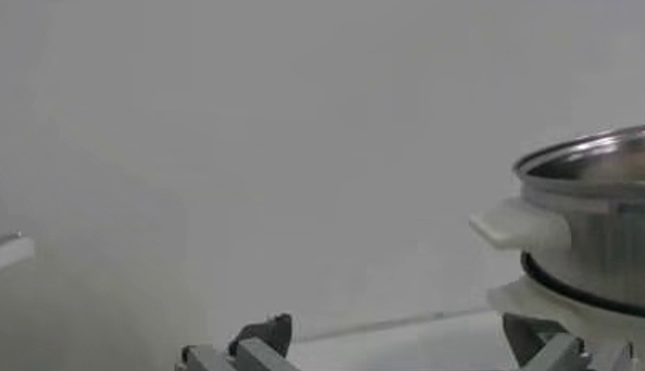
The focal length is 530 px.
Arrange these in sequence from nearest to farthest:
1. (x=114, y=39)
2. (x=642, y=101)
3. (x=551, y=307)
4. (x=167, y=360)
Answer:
(x=551, y=307) → (x=642, y=101) → (x=114, y=39) → (x=167, y=360)

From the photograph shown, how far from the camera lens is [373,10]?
0.64 meters

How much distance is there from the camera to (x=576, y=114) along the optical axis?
0.62 m

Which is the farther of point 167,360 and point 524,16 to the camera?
point 167,360

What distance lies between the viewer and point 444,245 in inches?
26.37

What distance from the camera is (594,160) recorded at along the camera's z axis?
0.45 m

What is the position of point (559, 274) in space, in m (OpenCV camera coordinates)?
(0.145, 0.054, 0.308)

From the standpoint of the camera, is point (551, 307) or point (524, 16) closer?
point (551, 307)

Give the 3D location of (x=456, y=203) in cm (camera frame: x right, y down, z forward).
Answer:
(17.3, 2.4, 65.9)

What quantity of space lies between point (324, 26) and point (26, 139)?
16.12 inches

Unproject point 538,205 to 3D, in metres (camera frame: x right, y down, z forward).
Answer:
(0.137, 0.013, 0.321)

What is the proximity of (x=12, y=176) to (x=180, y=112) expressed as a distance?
0.793ft

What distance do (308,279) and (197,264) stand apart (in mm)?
147

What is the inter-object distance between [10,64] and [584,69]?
71.4 centimetres

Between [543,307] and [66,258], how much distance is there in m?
0.63

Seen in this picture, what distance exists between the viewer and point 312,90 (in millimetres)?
658

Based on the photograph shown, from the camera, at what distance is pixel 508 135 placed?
63.9 cm

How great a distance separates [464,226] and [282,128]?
0.26m

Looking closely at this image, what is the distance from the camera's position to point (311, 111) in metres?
0.66

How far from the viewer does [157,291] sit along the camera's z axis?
28.44 inches

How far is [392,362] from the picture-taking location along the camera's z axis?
0.58m

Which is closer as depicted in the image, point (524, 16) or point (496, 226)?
point (496, 226)

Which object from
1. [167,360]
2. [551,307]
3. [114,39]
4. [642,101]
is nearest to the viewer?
[551,307]
